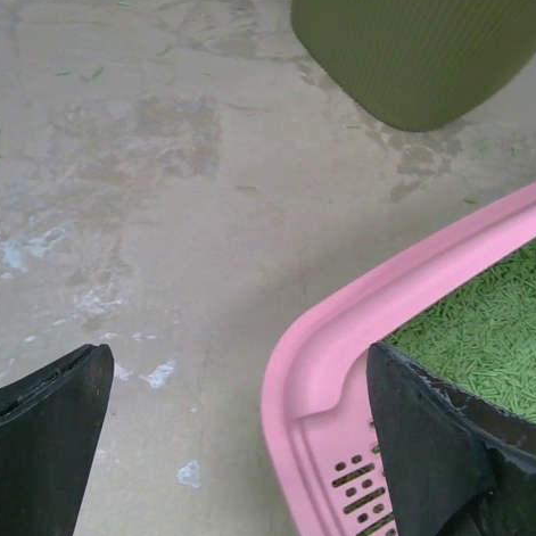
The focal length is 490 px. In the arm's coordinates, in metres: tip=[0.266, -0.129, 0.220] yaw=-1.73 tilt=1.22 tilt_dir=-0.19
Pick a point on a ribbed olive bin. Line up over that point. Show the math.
Ribbed olive bin: at (421, 54)
Going straight down, the gripper lands at: (225, 422)
Error right in the image ≈ 0.133 m
Error up in the image ≈ 0.248 m
Image right, in the arm's axes = (cos(yaw), sin(yaw)) = (cos(-1.73), sin(-1.73)) = (-0.159, -0.987)
Image up, in the arm's axes = (-sin(yaw), cos(yaw)) = (0.987, -0.159)
Move = error right * image right + error up * image up = 0.133 * (-0.159, -0.987) + 0.248 * (0.987, -0.159) = (0.224, -0.171) m
Goal = tip + move = (0.266, -0.129) + (0.224, -0.171) = (0.490, -0.300) m
Length of the move = sqrt(0.224^2 + (-0.171)^2) = 0.282 m
Lined up already (within 0.02 m)? 0.282 >= 0.02, so no
